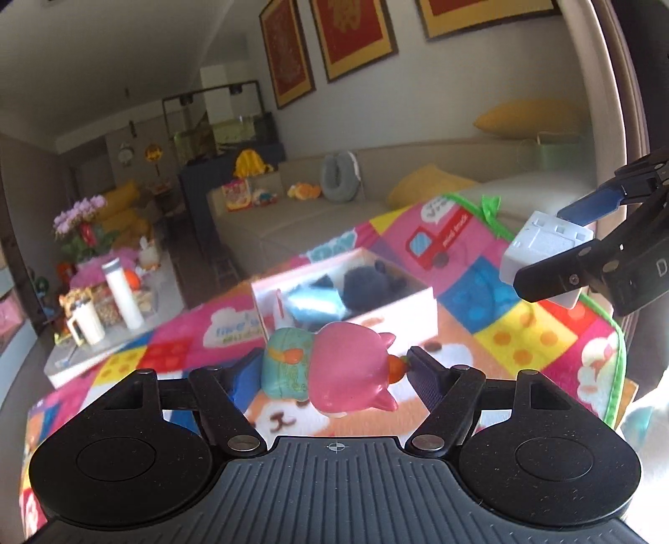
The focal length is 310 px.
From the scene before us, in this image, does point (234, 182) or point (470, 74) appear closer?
point (470, 74)

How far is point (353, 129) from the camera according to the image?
1901 millimetres

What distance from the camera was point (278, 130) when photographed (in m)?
2.801

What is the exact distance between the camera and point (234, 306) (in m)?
0.563

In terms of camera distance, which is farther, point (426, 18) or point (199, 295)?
point (199, 295)

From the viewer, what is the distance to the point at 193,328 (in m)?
0.518

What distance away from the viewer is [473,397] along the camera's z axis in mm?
77

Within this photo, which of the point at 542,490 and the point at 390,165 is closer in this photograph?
the point at 542,490

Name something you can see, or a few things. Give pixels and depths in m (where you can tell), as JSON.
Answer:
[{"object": "pink toy", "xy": [334, 376], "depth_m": 0.124}, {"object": "pink box", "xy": [356, 310]}, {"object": "mat", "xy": [523, 334], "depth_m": 0.325}]

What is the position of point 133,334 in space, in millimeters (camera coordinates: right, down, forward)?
(-620, 179, 803)

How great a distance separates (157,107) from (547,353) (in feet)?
20.640

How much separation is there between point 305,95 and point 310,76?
7.20 inches

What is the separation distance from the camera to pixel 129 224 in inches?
89.15

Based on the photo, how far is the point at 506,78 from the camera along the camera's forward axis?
94.4 cm

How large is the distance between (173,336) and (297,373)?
0.469 meters

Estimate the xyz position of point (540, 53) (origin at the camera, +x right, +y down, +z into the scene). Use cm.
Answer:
(78.1, -84.8, 76.5)

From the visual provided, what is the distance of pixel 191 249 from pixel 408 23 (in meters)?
2.972

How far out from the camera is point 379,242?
597mm
